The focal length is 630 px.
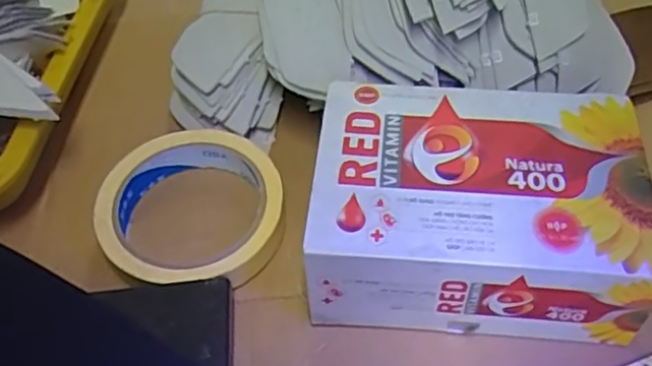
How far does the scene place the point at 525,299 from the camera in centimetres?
28.2

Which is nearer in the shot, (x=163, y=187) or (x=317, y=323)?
(x=317, y=323)

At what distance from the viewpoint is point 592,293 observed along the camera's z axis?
27.0 centimetres

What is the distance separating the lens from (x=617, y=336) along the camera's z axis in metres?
0.298

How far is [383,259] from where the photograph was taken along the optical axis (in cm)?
27.1

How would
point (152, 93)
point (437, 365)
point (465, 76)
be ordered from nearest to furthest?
point (437, 365)
point (465, 76)
point (152, 93)

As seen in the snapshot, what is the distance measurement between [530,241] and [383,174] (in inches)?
2.86

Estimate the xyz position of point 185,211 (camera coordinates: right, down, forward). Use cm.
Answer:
(-7.9, 1.6, 36.4)

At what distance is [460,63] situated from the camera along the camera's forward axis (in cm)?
35.1

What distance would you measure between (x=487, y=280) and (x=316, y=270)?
0.075 m

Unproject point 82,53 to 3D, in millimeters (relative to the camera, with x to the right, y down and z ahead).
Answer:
(-154, -82, 407)

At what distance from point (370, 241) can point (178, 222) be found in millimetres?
132

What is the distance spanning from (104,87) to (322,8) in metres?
0.171

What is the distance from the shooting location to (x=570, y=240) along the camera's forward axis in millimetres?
270

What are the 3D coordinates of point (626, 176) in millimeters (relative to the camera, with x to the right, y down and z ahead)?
(139, -3, 287)

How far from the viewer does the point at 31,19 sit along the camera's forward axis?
1.237 feet

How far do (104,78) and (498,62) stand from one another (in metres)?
0.266

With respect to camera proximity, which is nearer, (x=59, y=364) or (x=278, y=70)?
(x=59, y=364)

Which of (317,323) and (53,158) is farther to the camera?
(53,158)

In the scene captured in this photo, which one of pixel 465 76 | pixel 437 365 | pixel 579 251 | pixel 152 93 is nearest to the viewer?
pixel 579 251

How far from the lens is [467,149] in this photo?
0.301 meters

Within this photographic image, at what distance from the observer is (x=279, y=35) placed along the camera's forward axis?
38.1 centimetres

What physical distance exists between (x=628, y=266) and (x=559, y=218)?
3.4 centimetres
